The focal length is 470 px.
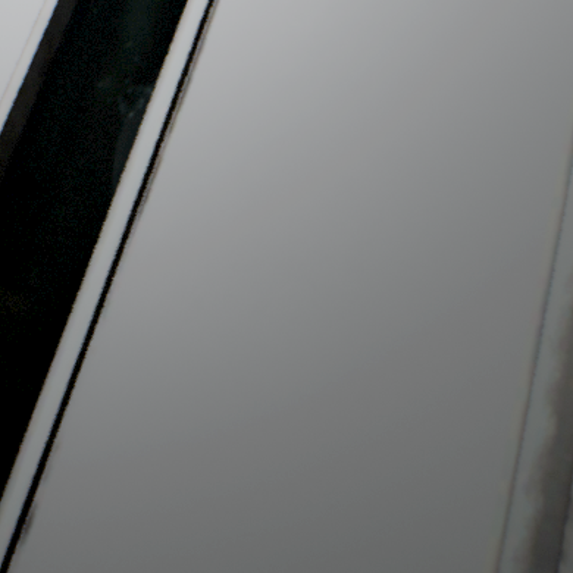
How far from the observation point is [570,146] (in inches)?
19.2

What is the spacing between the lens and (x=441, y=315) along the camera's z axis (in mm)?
483

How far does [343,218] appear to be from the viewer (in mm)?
537

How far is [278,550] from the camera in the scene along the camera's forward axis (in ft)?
1.55

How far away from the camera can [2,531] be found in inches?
21.4

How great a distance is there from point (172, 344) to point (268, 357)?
12 centimetres

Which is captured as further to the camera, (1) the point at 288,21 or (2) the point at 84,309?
(1) the point at 288,21

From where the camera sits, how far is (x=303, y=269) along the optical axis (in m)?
0.53

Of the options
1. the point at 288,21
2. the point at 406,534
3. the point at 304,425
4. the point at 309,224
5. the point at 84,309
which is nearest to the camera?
the point at 406,534

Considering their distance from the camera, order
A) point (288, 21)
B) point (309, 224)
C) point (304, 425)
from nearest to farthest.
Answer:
1. point (304, 425)
2. point (309, 224)
3. point (288, 21)

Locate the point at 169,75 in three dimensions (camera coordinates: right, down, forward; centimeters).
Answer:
(-16, -29, 64)

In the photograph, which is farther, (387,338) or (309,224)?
(309,224)

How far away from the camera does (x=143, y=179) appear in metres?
0.61

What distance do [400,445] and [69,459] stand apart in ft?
1.25

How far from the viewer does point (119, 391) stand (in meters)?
0.56

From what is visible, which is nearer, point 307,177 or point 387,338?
point 387,338

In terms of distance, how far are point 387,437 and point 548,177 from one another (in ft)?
1.02

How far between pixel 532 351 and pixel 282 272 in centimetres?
26

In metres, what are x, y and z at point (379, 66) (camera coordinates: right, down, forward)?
(0.11, -0.27, 0.57)

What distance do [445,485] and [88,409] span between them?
1.33 feet

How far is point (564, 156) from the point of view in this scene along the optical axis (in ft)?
1.60

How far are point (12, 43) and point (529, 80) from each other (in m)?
0.79

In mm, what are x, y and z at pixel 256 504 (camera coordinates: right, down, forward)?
(-31, 223, 488)
